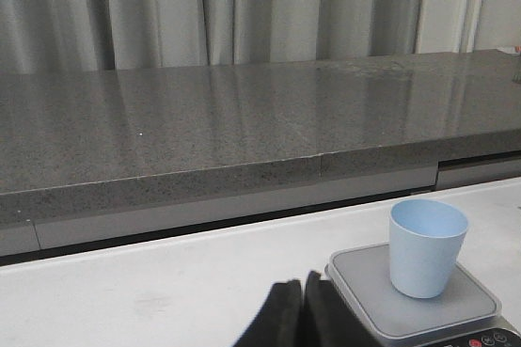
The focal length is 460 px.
Input: If an object sitting exactly at the photo's centre swapped places with the scale at (x=452, y=339), which way would the scale at (x=452, y=339) move, right or left? Format: JSON
Output: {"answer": "left"}
Input: A puck slides from the cup horizontally toward the right border of the image. Will it go over the image's central vertical line? Format: JSON
Output: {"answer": "no"}
Input: Would lifting the scale at (x=452, y=339) straight up in the picture leave it on the left side of the image? Format: JSON
Output: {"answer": "no"}
